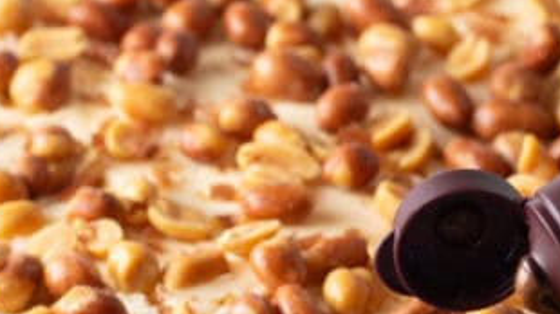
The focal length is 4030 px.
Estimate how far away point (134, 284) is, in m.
0.856
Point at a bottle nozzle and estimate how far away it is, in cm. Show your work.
Location: (456, 240)
Edge pixels: (385, 286), (521, 197)
Size in the image = √((521 - 385)² + (286 - 197)²) = 163 px
Actual size ≈ 3.1 cm
Distance = focal length · actual size / size in the image = 4030 · 3.1 / 163 = 76.6 cm
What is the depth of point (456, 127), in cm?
89.6
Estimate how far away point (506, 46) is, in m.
0.916
